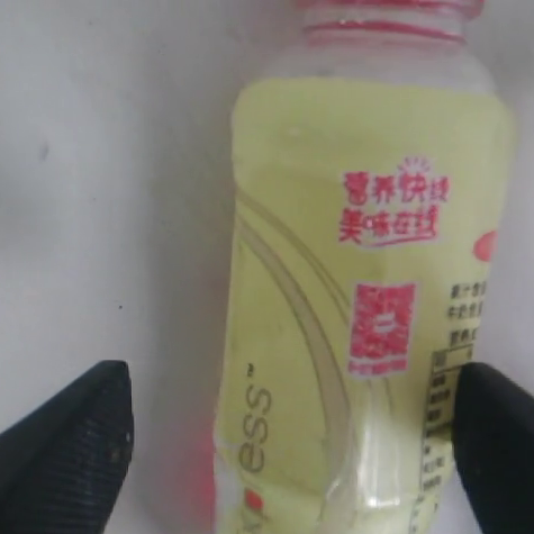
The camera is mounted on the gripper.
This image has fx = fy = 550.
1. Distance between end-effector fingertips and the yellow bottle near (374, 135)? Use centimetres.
5.8 centimetres.
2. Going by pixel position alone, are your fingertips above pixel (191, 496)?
Yes.
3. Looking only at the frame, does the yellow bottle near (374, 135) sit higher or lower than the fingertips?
Higher.
